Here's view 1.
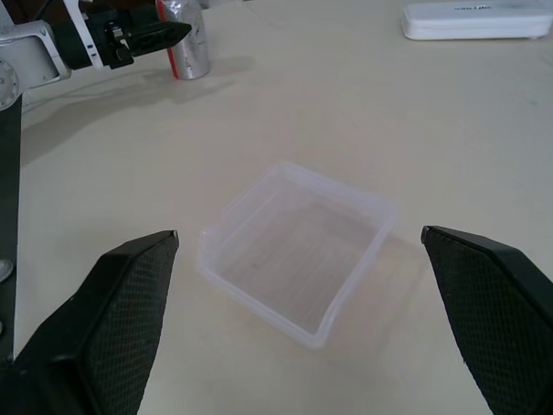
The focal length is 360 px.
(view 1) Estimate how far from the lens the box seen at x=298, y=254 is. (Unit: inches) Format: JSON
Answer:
{"value_in": 10.7}
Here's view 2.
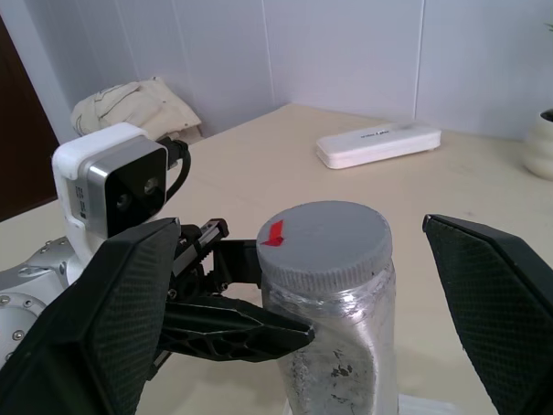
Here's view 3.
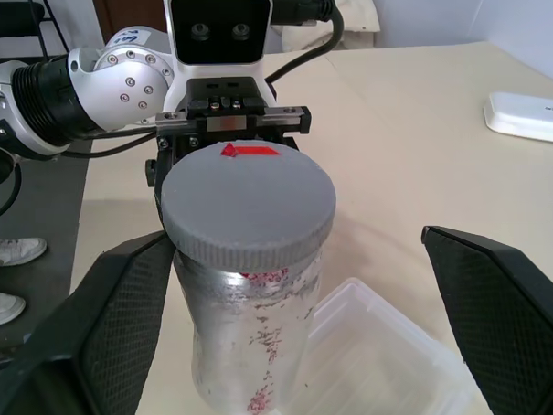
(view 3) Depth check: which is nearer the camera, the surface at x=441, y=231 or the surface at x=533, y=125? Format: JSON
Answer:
{"value": "surface at x=441, y=231"}
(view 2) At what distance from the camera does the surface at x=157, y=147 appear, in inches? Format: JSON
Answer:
{"value_in": 6.6}
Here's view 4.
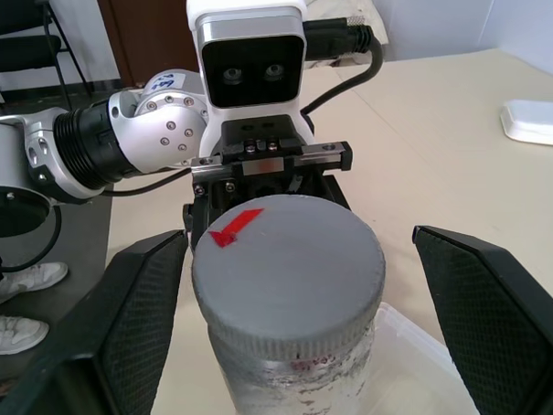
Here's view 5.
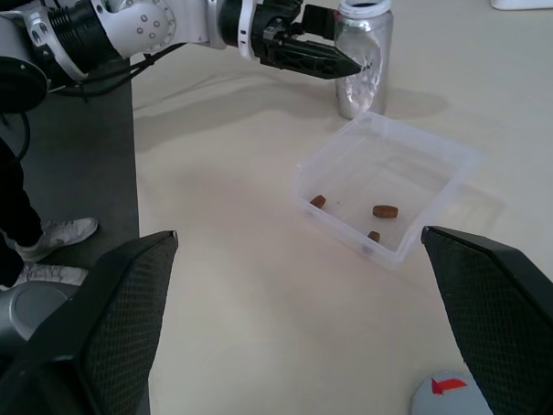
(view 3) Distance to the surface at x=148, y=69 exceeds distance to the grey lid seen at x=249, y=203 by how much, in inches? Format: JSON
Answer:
{"value_in": 5.6}
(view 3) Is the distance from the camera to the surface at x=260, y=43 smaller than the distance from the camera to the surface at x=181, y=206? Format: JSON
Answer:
{"value": false}
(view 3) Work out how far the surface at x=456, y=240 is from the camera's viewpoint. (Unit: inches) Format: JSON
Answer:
{"value_in": 3.5}
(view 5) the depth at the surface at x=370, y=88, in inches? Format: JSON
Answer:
{"value_in": 13.7}
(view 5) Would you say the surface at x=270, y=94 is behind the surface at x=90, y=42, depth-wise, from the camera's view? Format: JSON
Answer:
{"value": true}
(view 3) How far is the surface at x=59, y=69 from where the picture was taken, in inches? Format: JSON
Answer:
{"value_in": 9.3}
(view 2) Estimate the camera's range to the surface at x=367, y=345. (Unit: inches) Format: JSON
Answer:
{"value_in": 5.2}
